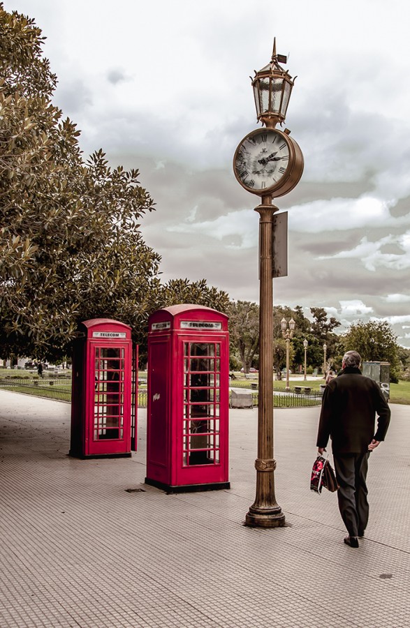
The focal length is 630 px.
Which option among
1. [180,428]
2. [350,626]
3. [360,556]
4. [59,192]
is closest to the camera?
[350,626]

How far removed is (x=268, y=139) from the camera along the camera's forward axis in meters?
7.03

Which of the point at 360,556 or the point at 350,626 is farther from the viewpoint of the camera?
the point at 360,556

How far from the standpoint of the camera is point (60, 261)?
40.4ft

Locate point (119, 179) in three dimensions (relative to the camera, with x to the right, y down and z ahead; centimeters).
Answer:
(-197, -309, 1446)

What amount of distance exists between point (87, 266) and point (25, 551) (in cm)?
794

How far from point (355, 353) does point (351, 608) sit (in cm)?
261

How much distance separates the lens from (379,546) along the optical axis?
614 centimetres

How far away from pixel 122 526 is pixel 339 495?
231cm

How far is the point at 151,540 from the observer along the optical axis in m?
6.16

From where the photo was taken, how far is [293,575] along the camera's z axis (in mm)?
5176

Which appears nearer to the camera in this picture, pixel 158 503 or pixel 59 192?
pixel 158 503

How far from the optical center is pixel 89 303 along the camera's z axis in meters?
13.0

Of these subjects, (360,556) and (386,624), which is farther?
(360,556)

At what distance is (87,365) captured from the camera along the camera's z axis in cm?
1141

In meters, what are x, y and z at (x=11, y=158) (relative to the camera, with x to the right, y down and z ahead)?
(-3.10, -2.50, 10.10)

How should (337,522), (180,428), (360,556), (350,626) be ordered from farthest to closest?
1. (180,428)
2. (337,522)
3. (360,556)
4. (350,626)

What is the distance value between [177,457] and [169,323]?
70.6 inches

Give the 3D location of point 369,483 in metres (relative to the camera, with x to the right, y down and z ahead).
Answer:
(2.53, 2.61, 9.70)

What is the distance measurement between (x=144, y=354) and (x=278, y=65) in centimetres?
1042

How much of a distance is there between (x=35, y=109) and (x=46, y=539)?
8367mm

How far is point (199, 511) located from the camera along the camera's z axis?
7363 mm

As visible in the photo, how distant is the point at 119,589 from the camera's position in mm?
4816
